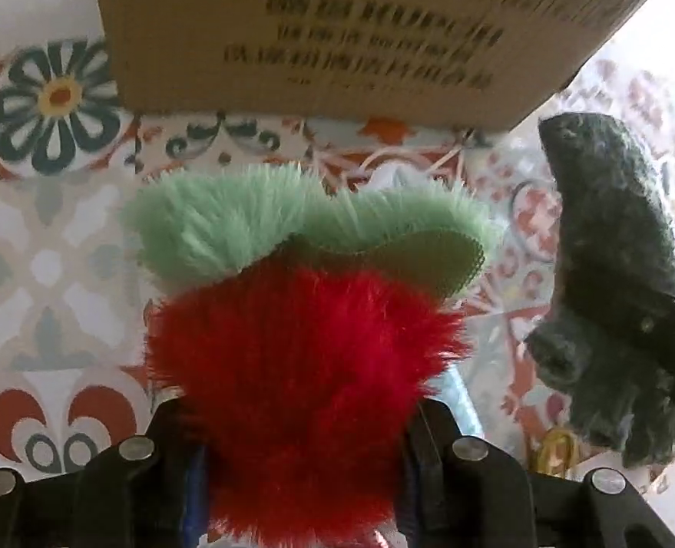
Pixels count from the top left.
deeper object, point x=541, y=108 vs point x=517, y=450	point x=541, y=108
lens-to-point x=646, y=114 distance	33.6 centimeters
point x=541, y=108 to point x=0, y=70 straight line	35.7 centimeters
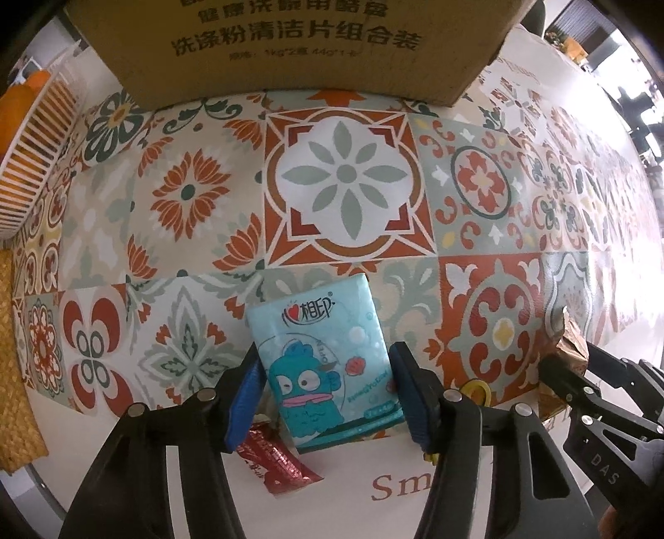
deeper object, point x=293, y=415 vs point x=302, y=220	point x=302, y=220
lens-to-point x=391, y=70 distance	10.9 centimeters
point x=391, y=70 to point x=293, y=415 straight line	18.8 centimeters
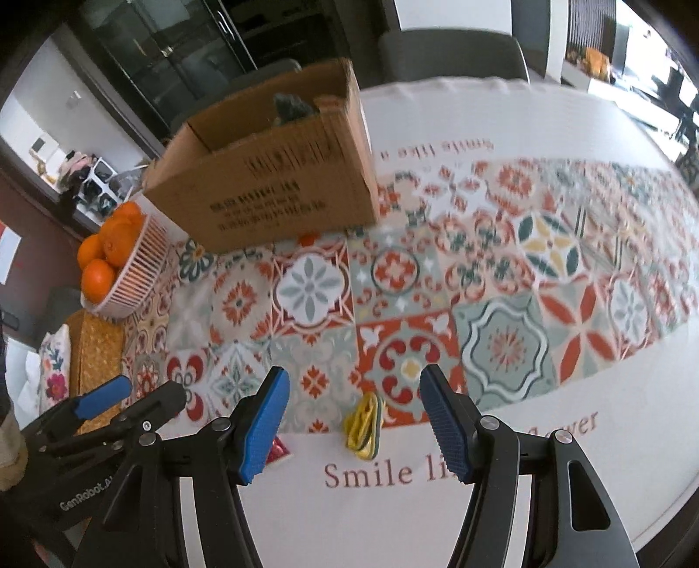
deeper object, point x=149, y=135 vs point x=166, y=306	point x=149, y=135
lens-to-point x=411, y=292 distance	25.6 centimeters
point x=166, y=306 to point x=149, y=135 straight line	154.6 centimeters
